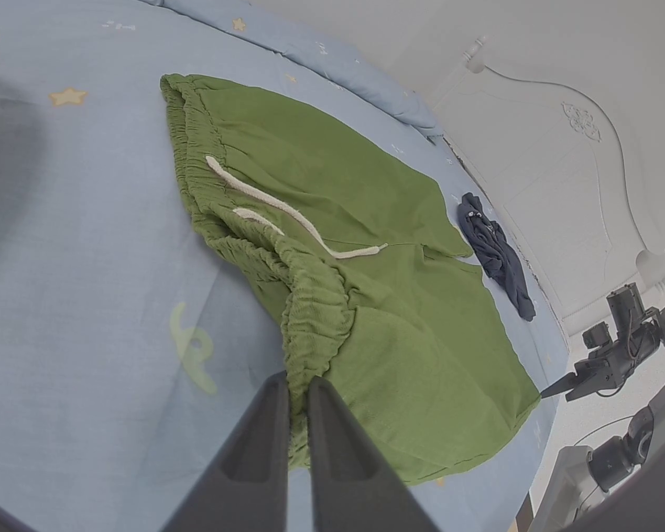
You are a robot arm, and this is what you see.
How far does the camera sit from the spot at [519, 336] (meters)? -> Somewhere near 0.485 m.
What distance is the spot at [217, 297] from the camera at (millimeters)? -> Its depth is about 150 mm.
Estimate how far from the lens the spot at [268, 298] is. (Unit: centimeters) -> I'd estimate 15.9 cm.
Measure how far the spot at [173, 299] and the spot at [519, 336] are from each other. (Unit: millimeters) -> 588 mm
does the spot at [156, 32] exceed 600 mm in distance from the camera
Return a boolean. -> false
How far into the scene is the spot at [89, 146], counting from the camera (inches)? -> It's about 5.1 in away.
